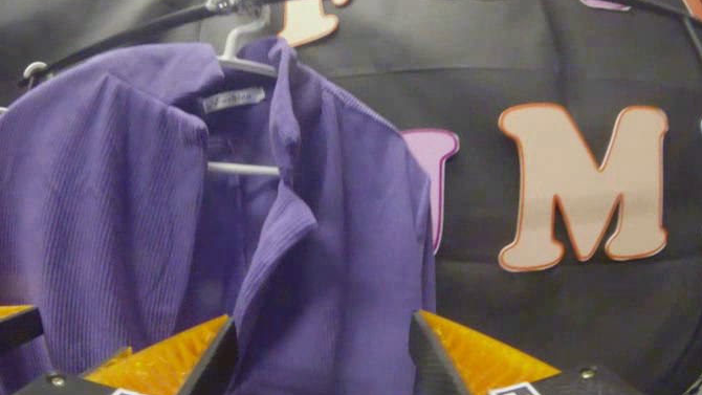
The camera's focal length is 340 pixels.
Operator: distance the point at column 512, row 67 and the point at column 278, row 315
A. 1.223 meters
B. 0.560 meters
Robot: B. 0.560 meters
Operator: What's the depth to the point at column 419, row 207?
A. 0.411 meters
B. 0.293 meters
C. 0.575 meters
D. 0.209 meters
Robot: B. 0.293 meters
Operator: Say which is nearer to the lens: the point at column 458, row 90 or the point at column 180, row 107.
A. the point at column 180, row 107
B. the point at column 458, row 90
Robot: A. the point at column 180, row 107
Operator: Distance of the point at column 512, row 67 from the lens?
A. 0.719 meters
B. 0.500 meters
Robot: B. 0.500 meters
Operator: Quick one: the point at column 278, row 315 or the point at column 165, row 212, which is farther out from the camera?
A. the point at column 165, row 212
B. the point at column 278, row 315
Robot: B. the point at column 278, row 315
Operator: Depth of the point at column 254, row 180 from the viewer?
A. 0.244 meters
B. 0.484 meters
Robot: A. 0.244 meters
